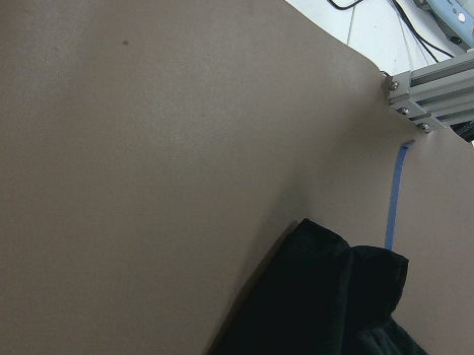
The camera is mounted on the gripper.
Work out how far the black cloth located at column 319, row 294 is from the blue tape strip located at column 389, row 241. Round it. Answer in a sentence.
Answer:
The distance from the black cloth located at column 319, row 294 to the blue tape strip located at column 389, row 241 is 13 cm.
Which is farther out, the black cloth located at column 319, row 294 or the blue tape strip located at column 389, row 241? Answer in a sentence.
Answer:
Of the two, the black cloth located at column 319, row 294 and the blue tape strip located at column 389, row 241, the farther is the blue tape strip.
